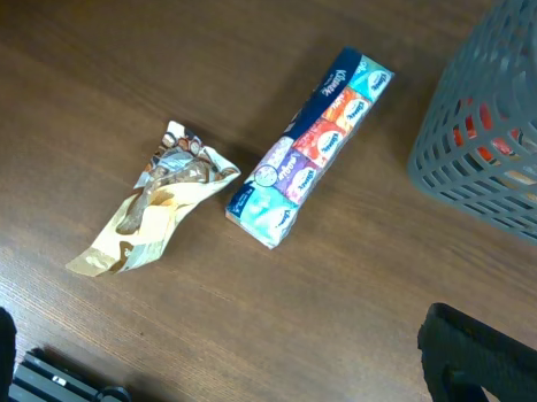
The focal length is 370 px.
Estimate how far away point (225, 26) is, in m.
0.537
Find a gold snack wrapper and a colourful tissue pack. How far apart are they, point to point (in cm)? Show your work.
Gold snack wrapper: pixel (189, 172), depth: about 43.2 cm
Colourful tissue pack: pixel (265, 205), depth: about 42.0 cm
Difference in the image plane: about 9.4 cm
Depth difference = 43.2 - 42.0 = 1.2 cm
Total distance = sqrt(difference in the image plane^2 + depth difference^2) = sqrt(9.4^2 + 1.2^2) = 9.5 cm
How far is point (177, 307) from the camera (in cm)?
45.1
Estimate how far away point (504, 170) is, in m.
0.327
